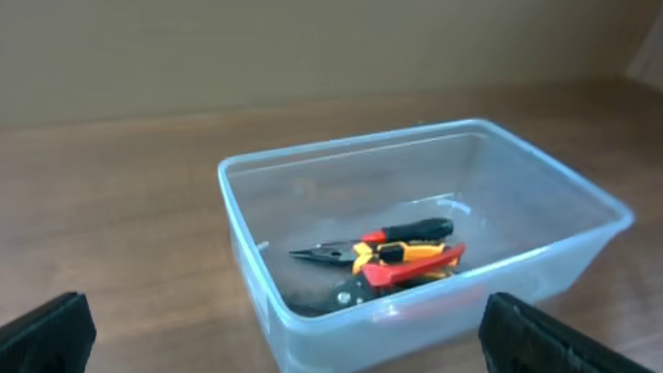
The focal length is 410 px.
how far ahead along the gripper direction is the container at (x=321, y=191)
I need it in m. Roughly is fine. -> 0.31
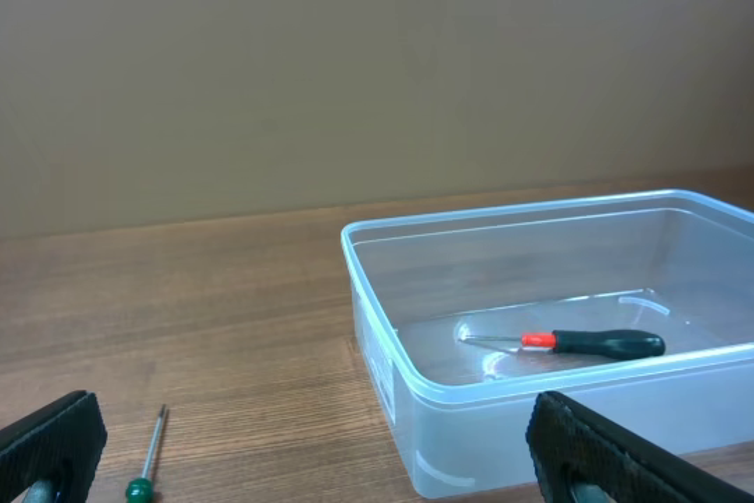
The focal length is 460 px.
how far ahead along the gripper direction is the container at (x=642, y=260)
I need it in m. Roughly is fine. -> 0.28
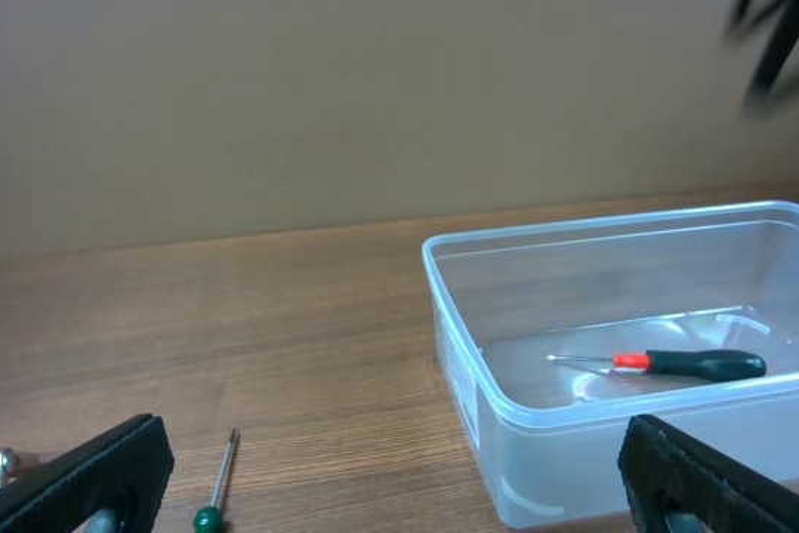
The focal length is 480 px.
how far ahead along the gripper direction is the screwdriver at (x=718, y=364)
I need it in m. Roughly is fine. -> 0.20
